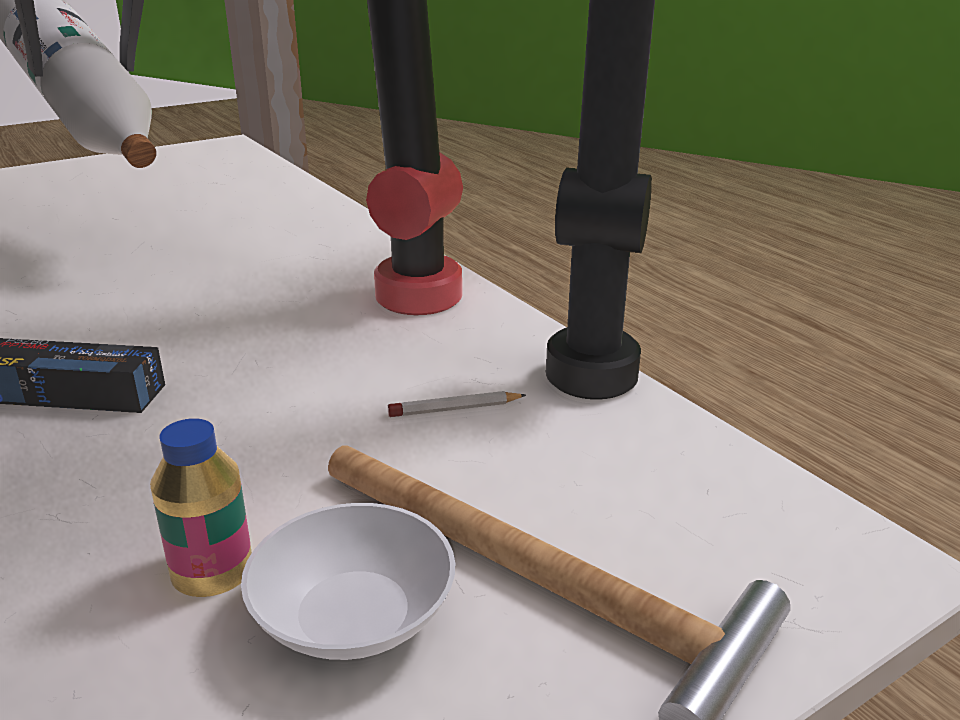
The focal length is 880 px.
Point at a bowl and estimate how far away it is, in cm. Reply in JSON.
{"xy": [348, 579], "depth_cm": 53.6}
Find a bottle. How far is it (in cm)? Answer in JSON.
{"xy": [200, 510], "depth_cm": 49.9}
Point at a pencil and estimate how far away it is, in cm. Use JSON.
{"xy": [451, 403], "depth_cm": 71.1}
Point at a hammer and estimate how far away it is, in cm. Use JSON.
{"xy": [596, 590], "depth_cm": 50.3}
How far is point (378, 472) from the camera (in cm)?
59.9
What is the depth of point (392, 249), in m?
0.876
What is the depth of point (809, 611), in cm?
52.0
